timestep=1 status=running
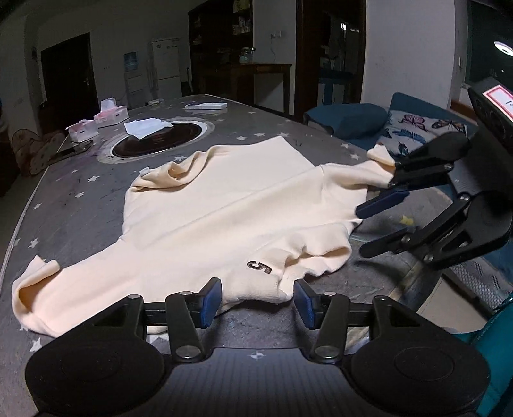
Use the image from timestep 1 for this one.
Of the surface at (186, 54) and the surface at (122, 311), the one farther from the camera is the surface at (186, 54).
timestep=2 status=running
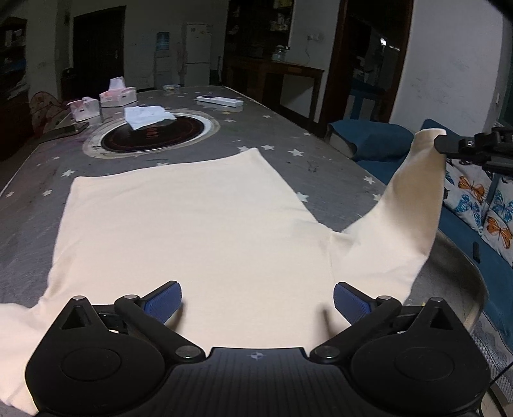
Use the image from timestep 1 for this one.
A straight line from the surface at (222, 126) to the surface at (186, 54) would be 476.4cm long.
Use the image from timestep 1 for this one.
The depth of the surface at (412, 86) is 130.3cm.
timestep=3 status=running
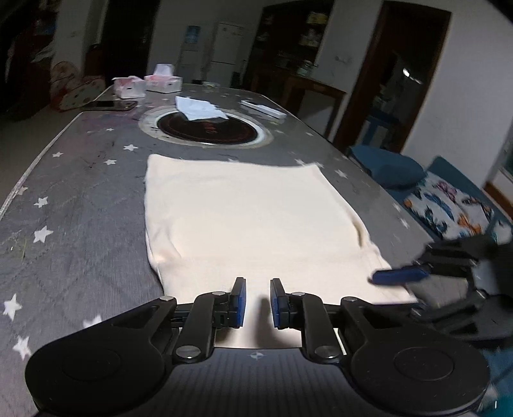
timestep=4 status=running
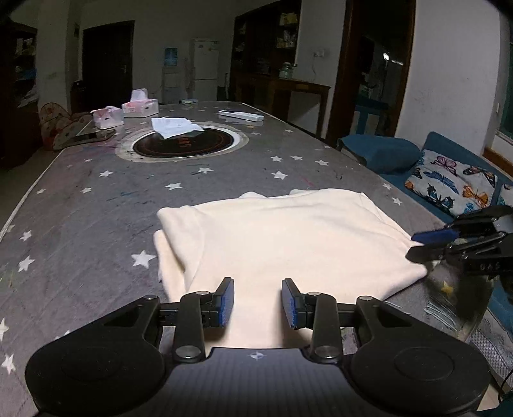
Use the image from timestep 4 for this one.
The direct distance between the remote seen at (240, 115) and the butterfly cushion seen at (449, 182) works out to 126.9cm.
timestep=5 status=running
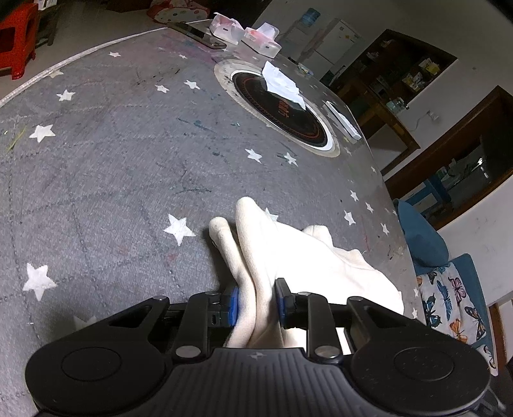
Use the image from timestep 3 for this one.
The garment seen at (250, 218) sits 27.2cm from the camera.
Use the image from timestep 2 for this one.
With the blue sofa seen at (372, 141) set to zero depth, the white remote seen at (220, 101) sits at -47.9cm.
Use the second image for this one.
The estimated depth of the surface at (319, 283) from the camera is 19.4cm.
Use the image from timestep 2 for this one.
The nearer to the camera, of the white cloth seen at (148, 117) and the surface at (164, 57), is the white cloth seen at (148, 117).
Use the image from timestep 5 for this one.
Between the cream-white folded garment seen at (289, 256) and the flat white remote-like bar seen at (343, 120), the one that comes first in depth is the cream-white folded garment.
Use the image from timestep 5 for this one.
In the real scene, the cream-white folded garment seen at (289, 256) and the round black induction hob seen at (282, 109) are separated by 36.1cm, point to point.
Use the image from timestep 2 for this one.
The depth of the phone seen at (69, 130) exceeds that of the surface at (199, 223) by 22.6cm.
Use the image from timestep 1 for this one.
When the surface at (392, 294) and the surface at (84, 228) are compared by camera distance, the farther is the surface at (84, 228).
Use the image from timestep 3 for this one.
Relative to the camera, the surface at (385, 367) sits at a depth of 4.9cm.
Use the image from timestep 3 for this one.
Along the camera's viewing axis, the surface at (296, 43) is 289.2cm out.
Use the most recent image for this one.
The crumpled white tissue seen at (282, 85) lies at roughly 51.2cm from the camera.
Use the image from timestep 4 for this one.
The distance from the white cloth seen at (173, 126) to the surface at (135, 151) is 17.9cm.
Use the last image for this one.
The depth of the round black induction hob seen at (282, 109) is 43.5cm.
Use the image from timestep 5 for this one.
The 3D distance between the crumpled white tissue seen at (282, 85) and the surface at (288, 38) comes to 437.9cm.
